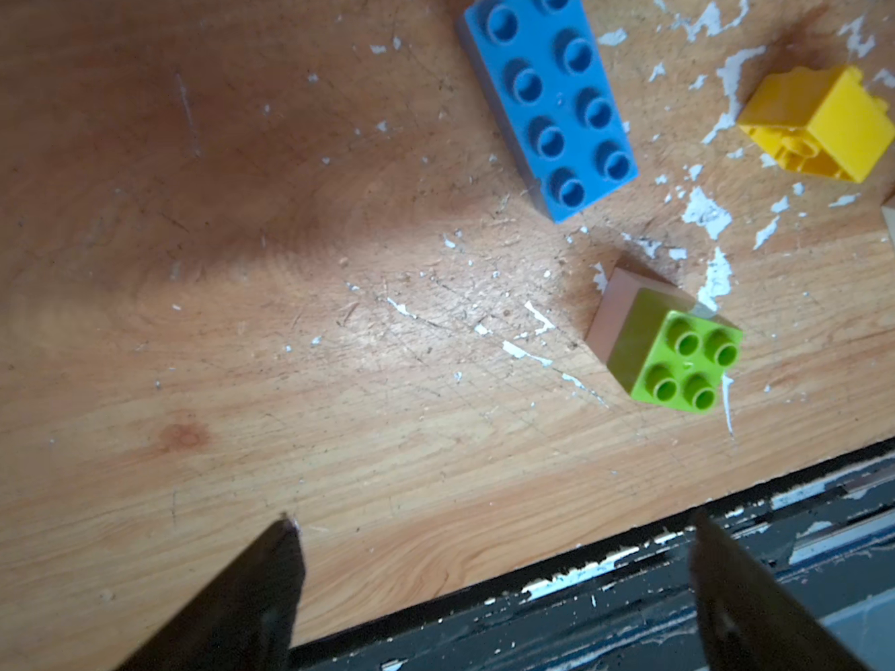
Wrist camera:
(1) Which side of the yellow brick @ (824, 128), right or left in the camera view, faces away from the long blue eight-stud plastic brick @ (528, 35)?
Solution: Right.
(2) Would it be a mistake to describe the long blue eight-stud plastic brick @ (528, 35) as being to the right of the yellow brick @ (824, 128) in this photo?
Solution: Yes.
